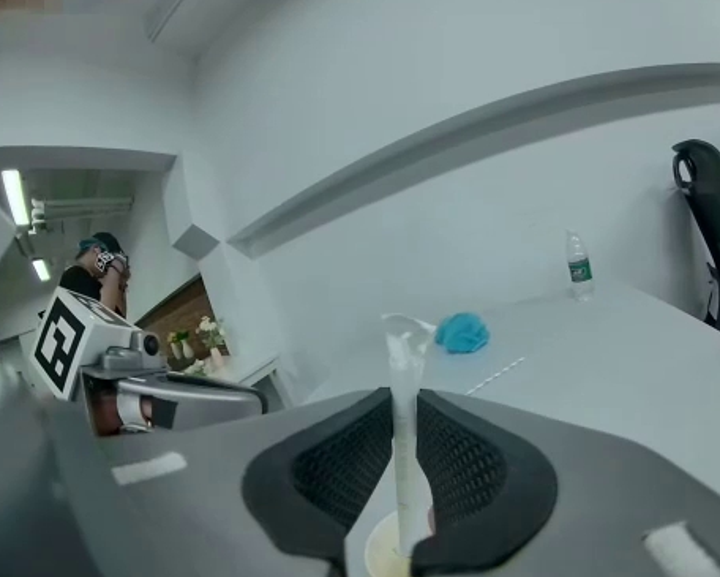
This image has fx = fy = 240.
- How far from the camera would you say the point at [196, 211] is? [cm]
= 130.2
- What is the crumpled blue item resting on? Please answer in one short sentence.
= The crumpled blue item is on the white table.
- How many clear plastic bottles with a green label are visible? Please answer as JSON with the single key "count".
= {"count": 1}
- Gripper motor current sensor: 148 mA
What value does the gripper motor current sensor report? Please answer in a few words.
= 148 mA
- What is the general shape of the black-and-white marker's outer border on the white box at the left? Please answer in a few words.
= Roughly square
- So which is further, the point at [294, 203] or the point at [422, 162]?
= point at [294, 203]
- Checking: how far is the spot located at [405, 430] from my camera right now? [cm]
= 10.7
